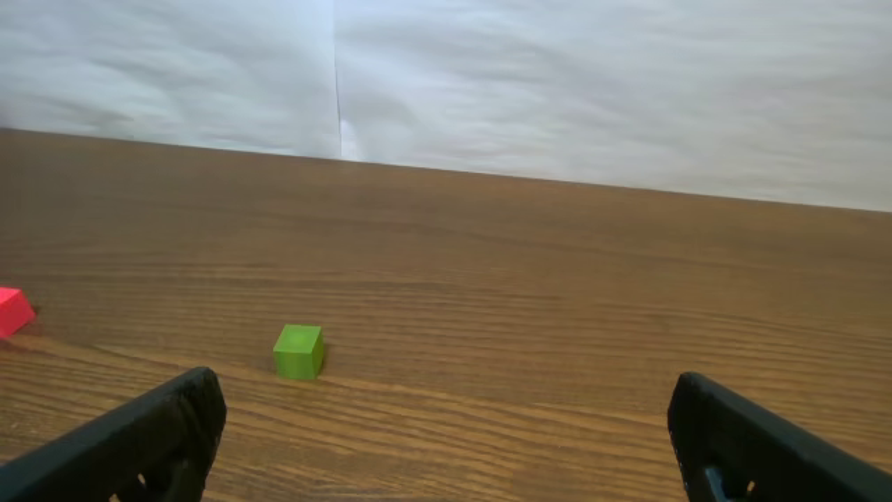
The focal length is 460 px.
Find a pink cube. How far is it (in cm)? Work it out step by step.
Position in the image: (17, 314)
Edges: (17, 289), (17, 329)
Size in pixels = 329 − 289 = 40 px
Actual size ≈ 3.1 cm
Depth = focal length × actual size ÷ size in pixels = 460 × 3.1 ÷ 40 = 35.6 cm
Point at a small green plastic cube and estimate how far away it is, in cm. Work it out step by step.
Position in the image: (298, 350)
Edges: (298, 325), (298, 378)
Size in pixels = 378 − 325 = 53 px
Actual size ≈ 3.6 cm
Depth = focal length × actual size ÷ size in pixels = 460 × 3.6 ÷ 53 = 31.2 cm
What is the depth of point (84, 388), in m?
0.299
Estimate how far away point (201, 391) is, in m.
0.089
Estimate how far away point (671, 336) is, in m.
0.376
